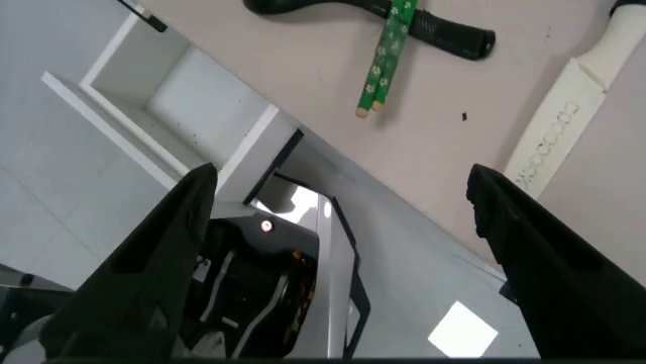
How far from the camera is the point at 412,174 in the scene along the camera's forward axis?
213mm

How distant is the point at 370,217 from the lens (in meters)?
0.939

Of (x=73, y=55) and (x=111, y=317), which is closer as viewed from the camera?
(x=111, y=317)

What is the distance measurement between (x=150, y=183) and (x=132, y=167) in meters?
0.088

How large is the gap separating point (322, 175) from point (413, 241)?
315mm

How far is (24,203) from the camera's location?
116.3 cm

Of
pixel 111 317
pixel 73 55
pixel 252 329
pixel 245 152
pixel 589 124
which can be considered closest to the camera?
pixel 111 317

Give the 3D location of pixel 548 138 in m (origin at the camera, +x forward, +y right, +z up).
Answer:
(0.196, 0.136, 0.027)

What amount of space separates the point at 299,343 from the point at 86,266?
83.6cm

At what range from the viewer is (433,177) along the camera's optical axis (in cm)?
21.1

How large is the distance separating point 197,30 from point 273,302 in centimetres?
68.5

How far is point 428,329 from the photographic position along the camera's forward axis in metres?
0.943

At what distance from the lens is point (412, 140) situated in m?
0.215

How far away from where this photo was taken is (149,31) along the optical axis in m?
0.602

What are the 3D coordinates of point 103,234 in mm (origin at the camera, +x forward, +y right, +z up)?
(1100, -729, -172)

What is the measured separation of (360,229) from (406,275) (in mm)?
184

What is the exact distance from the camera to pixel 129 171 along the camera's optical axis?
1.081m

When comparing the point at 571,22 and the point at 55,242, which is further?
the point at 55,242

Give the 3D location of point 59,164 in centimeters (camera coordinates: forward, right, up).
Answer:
(113.4, -90.8, 6.4)

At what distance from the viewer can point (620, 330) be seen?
61 millimetres

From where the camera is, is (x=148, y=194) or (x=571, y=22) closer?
(x=571, y=22)

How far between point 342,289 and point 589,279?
0.719 meters

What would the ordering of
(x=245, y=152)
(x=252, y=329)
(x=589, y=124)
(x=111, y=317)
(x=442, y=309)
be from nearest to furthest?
(x=111, y=317) < (x=589, y=124) < (x=245, y=152) < (x=252, y=329) < (x=442, y=309)
